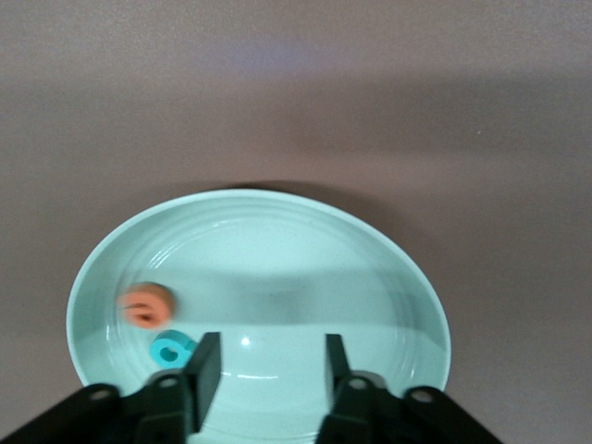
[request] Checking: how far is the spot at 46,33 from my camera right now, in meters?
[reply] approx. 0.152 m
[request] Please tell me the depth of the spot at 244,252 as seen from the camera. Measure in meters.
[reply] approx. 0.184 m
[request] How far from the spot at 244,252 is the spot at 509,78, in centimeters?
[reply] approx. 14.3 cm
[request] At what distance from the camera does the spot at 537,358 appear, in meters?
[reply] approx. 0.208 m
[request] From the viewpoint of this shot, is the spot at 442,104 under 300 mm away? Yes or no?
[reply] yes
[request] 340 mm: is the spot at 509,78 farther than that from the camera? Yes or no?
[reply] no
